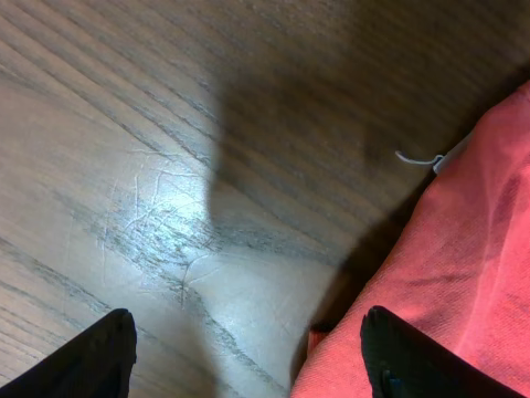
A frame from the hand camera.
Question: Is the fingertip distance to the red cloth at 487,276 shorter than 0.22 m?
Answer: yep

